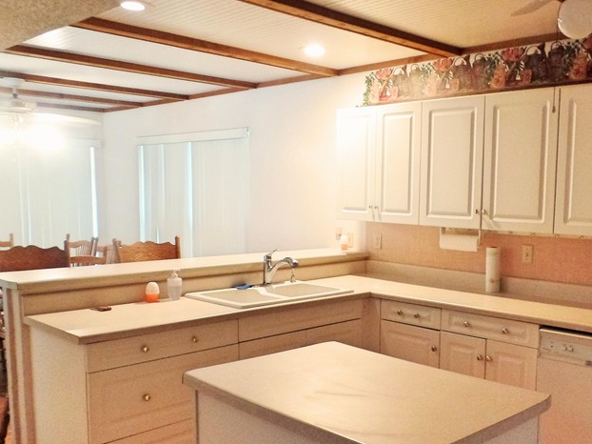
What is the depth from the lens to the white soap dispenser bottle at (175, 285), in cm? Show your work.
Opposite edges: (174, 270), (174, 300)
Physical size across the line of sight: about 15.8 cm
Size in pixels = 300 - 270 = 30 px
Focal length: about 600 px
Depth = focal length * physical size / size in pixels = 600 * 15.8 / 30 = 316.0 cm
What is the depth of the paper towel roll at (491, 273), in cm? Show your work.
Opposite edges: (492, 246), (492, 294)
Physical size across the line of sight: about 28.5 cm
Size in pixels = 294 - 246 = 48 px
Depth = focal length * physical size / size in pixels = 600 * 28.5 / 48 = 356.2 cm
